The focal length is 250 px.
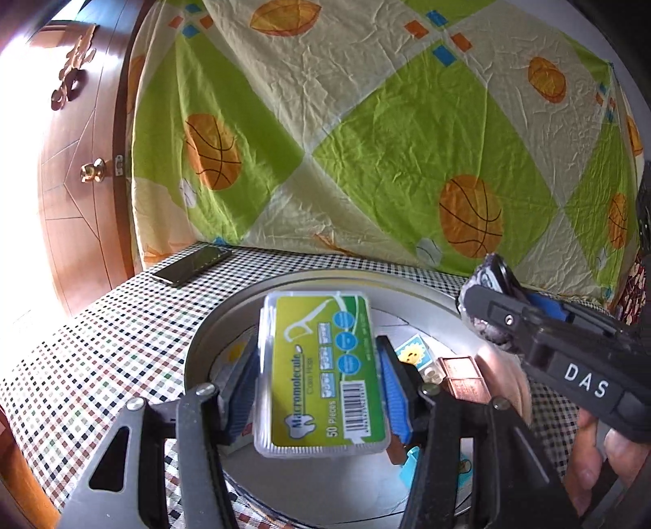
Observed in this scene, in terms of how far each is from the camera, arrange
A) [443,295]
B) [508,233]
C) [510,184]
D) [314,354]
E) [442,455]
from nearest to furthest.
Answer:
[442,455]
[314,354]
[443,295]
[510,184]
[508,233]

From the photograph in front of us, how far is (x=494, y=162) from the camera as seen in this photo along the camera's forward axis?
1.098ft

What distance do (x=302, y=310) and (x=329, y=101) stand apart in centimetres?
39.4

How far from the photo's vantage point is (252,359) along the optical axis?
0.096 metres

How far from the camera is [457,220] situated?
401mm

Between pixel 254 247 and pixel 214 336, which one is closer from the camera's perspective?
pixel 214 336

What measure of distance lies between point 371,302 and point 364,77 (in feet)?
1.222

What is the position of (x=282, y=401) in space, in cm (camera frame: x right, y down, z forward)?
(-1.4, 4.7, 8.6)

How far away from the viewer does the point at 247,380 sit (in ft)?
0.286

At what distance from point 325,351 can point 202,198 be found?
0.475 meters

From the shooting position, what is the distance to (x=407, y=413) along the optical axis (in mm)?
68

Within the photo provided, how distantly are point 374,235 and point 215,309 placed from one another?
350 millimetres

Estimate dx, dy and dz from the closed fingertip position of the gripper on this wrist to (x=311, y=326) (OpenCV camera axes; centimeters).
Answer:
(-0.3, -1.4, -2.3)

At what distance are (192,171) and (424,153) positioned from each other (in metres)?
0.446

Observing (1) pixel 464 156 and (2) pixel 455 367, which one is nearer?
(2) pixel 455 367

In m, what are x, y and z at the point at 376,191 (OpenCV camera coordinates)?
(0.103, -0.153, 0.415)

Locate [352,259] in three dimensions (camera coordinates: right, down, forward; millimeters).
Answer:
(67, -37, 489)

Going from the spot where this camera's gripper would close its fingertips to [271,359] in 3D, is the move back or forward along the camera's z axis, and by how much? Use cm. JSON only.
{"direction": "back", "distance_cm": 3.4}

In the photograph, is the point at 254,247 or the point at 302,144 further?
the point at 254,247

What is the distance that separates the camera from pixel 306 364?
9.6 centimetres

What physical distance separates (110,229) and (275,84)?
54.5 cm

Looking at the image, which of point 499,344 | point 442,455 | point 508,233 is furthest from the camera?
point 508,233

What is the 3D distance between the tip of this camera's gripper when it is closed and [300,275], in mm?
154

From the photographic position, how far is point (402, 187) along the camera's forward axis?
0.397 meters

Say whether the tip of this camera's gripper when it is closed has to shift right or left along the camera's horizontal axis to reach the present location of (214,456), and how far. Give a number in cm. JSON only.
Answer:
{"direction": "left", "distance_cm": 2.7}

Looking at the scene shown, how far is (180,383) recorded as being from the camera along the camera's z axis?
0.632 feet

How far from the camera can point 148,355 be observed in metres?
0.213
